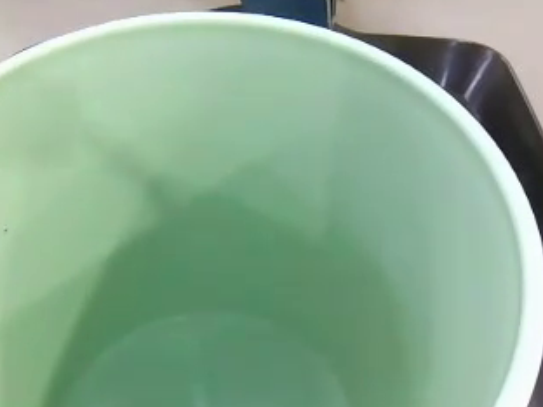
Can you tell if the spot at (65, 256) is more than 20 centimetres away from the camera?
No.
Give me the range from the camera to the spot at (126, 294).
15.4 centimetres.
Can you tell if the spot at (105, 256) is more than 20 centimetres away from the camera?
No.
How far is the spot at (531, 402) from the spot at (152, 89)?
18.9 centimetres.
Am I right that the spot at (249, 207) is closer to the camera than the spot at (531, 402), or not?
Yes.
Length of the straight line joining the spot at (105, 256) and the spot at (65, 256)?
1.1 centimetres.
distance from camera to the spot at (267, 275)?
15.8 centimetres.
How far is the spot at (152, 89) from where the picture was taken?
12.8 centimetres.
